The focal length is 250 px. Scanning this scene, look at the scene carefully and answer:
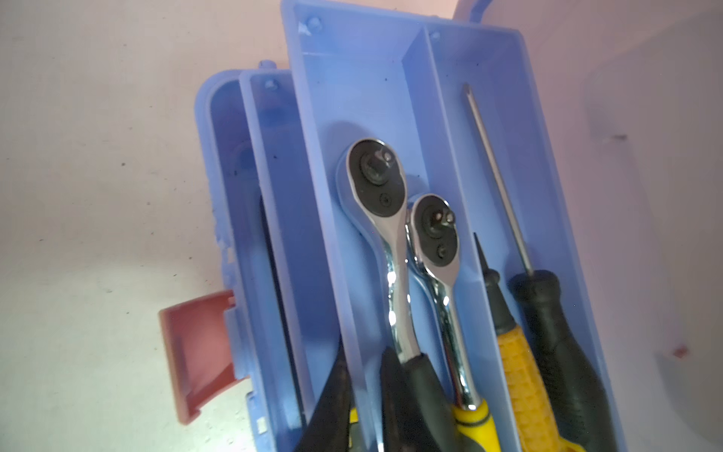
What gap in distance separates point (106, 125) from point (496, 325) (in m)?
0.268

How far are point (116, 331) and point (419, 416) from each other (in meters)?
0.198

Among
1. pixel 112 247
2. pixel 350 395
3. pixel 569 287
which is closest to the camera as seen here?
pixel 350 395

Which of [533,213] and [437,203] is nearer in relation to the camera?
[437,203]

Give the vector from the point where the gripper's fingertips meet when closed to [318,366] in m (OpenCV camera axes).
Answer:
(-0.020, 0.010, 0.019)

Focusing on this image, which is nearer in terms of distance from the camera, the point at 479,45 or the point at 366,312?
the point at 366,312

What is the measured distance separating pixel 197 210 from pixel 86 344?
97mm

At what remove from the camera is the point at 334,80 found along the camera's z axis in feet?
0.382

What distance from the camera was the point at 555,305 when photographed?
122mm

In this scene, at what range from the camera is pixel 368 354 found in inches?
3.91

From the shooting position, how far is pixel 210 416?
6.82 inches

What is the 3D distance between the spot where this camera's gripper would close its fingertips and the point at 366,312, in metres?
0.019

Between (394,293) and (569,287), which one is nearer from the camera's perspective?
(394,293)

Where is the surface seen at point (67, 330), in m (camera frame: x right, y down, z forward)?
(-0.180, 0.062, 0.153)

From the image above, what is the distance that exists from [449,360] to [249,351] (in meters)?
0.095

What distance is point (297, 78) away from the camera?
8.9cm

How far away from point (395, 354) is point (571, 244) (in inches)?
3.99

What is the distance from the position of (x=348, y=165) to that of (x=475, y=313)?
0.080m

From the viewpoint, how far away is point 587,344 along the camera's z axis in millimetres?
125

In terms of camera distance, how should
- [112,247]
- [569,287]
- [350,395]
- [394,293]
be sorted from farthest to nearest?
[112,247]
[569,287]
[394,293]
[350,395]

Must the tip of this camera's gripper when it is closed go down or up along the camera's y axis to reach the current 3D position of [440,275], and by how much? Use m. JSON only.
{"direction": "up", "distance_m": 0.030}

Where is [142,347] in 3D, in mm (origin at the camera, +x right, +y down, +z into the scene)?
(-145, 76, 165)

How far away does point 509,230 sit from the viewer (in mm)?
137

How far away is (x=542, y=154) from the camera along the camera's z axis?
0.128 metres

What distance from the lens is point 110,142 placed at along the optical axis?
0.570 ft

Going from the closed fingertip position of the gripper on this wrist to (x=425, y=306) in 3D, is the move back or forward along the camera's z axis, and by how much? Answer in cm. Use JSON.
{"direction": "forward", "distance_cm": 2.0}

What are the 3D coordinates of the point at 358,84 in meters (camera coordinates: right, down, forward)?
(-0.003, -0.061, 0.120)
